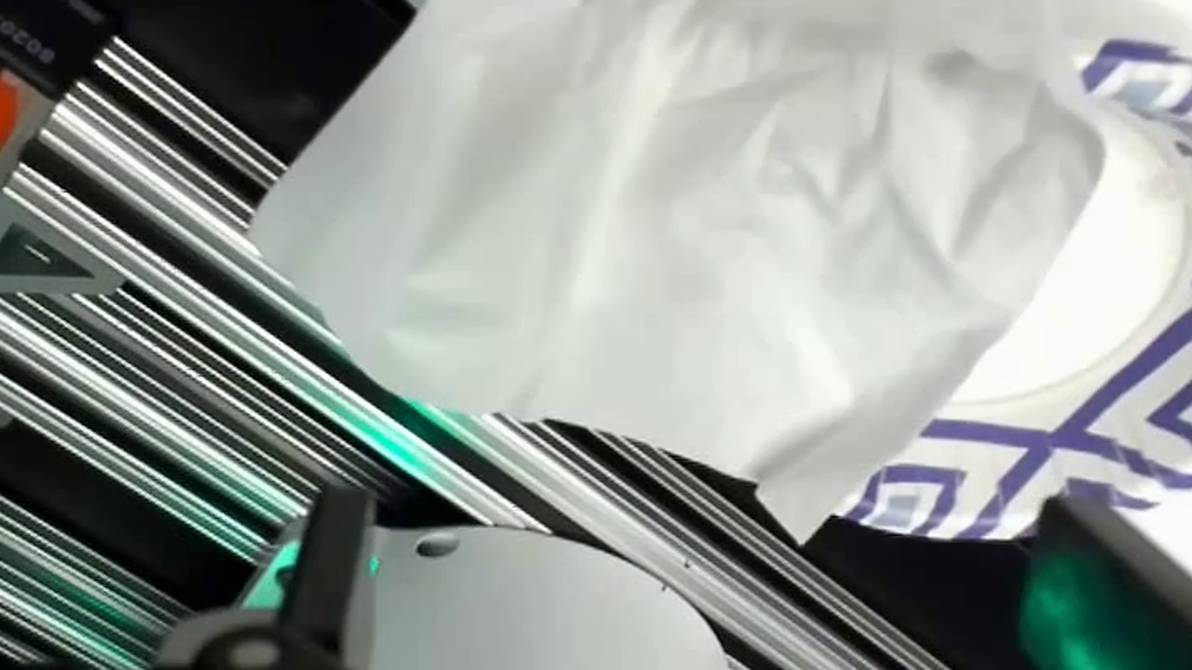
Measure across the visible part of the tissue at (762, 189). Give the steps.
Actual size ~ 14.9 cm
Edges: (386, 59), (1036, 284)
Size in pixels = sqrt((1036 - 386)**2 + (284 - 59)**2) = 688 px
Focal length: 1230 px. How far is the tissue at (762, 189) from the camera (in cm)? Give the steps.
Distance = focal length * actual size / size in pixels = 1230 * 14.9 / 688 = 26.6 cm
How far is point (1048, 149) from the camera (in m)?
0.242
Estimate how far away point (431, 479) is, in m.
0.357
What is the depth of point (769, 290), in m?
0.285
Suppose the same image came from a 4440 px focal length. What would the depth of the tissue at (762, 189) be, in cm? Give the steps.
Distance = focal length * actual size / size in pixels = 4440 * 14.9 / 688 = 96.2 cm
